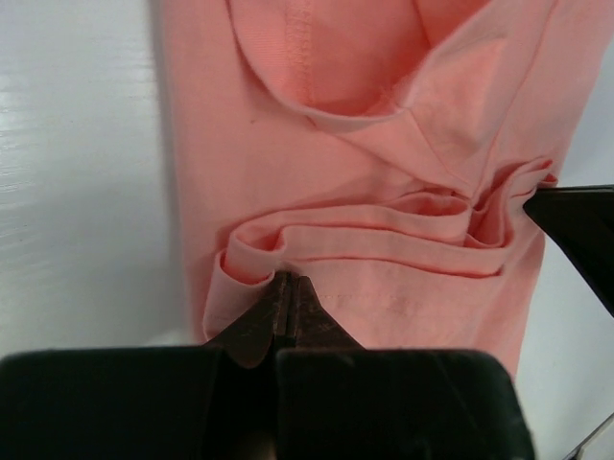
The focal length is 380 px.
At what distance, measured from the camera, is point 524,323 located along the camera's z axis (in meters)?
0.24

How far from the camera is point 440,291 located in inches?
6.82

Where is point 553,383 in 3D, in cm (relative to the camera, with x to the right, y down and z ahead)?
(25.0, 15.3, 38.1)

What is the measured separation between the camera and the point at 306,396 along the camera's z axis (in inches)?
1.21

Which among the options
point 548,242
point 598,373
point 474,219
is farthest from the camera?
point 598,373

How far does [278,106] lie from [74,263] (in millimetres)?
79

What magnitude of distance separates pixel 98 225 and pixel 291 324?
0.215ft

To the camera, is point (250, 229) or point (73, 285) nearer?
point (73, 285)

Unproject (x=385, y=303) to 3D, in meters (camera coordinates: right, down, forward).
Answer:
(0.034, 0.030, 0.168)

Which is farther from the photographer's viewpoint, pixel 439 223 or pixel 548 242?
pixel 548 242

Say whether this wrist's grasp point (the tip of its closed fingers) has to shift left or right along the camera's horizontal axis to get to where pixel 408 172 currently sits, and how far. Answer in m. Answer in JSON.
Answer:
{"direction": "right", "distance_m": 0.046}

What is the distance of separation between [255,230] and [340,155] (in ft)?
0.14

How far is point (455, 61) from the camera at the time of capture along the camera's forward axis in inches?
5.60

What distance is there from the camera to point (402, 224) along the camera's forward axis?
0.16 m

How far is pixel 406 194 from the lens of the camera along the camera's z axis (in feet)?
0.52

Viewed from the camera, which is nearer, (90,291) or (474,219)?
(90,291)

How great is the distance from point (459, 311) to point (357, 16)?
0.14 meters

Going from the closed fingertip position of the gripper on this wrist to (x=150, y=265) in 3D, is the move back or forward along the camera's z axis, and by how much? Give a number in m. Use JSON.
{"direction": "back", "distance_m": 0.028}

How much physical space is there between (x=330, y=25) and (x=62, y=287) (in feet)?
0.38

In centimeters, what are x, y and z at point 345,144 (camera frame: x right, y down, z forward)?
(1.3, -3.4, 14.0)

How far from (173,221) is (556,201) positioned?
186mm

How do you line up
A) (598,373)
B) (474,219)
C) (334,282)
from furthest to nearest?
(598,373)
(474,219)
(334,282)

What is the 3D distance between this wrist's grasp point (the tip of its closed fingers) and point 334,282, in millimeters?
17

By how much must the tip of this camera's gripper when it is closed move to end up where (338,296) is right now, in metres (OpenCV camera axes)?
(0.018, 0.010, 0.010)

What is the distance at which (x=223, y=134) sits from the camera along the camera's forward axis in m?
0.12

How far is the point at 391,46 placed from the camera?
0.13 metres

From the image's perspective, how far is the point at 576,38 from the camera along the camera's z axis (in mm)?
175
